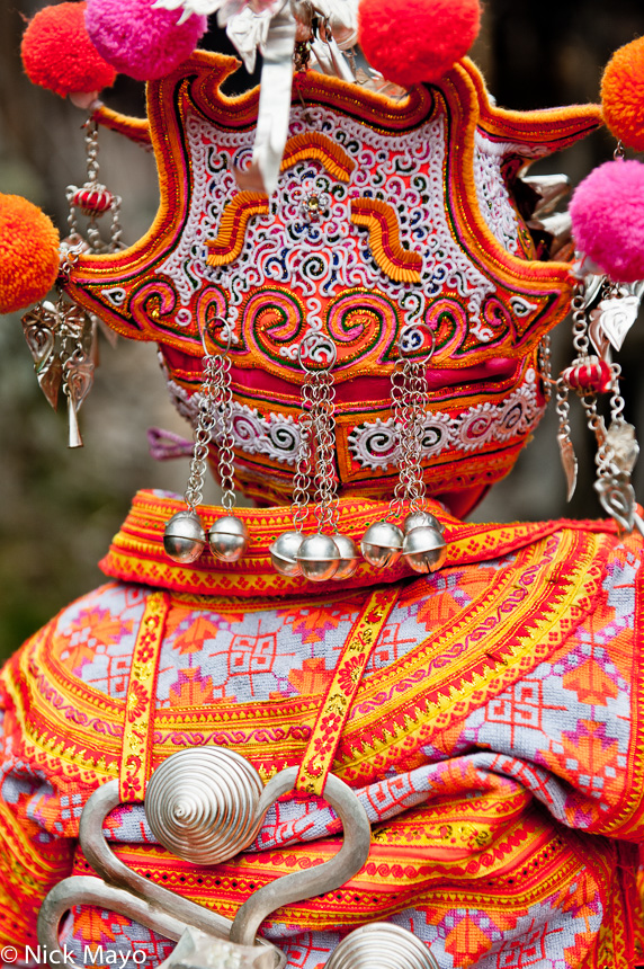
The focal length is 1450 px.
In this image, the depth of the spiral silver coil at <204, 803> is roughly 27.1 inches.
Seen from the camera, the silver chain at <410, 420> lies at a depth of 28.8 inches.
The range from the camera to the silver pendant at <44, 348> is 31.1 inches.
The embroidered collar appears at a camera distance of 29.8 inches.
